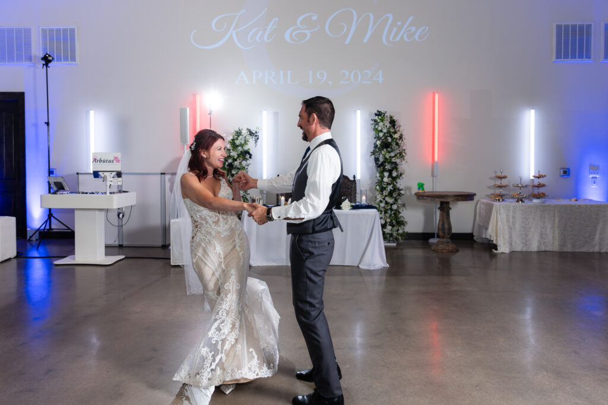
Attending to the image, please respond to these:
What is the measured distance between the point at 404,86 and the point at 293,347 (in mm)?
6376

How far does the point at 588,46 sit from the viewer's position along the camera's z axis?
8.63 metres

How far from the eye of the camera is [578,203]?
7680 mm

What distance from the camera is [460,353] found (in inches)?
135

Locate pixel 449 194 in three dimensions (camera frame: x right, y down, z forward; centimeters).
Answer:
(233, -12, 754)

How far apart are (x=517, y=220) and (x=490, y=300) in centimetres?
331

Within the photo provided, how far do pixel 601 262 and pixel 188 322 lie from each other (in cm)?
589

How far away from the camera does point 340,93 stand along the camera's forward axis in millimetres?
8719

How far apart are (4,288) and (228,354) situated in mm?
3805

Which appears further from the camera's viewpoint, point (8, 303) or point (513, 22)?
point (513, 22)

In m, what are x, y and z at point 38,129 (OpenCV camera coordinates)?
(-4.99, -1.37, 8.86)

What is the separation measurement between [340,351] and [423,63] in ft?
21.9

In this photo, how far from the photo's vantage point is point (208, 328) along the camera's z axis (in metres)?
2.85

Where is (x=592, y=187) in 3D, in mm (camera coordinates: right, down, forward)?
(5287, -272, 8641)

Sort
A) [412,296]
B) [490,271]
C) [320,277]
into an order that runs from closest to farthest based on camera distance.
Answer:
[320,277] → [412,296] → [490,271]

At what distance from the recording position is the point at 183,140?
7.42 metres

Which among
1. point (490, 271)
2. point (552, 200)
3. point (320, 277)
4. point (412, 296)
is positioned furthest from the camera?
point (552, 200)

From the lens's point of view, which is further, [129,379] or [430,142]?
[430,142]

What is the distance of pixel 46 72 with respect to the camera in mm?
8406

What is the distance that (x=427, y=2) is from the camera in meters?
8.62

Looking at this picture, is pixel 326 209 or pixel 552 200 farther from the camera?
pixel 552 200

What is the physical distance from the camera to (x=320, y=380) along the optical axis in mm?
2609

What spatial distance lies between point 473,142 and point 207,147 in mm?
6885
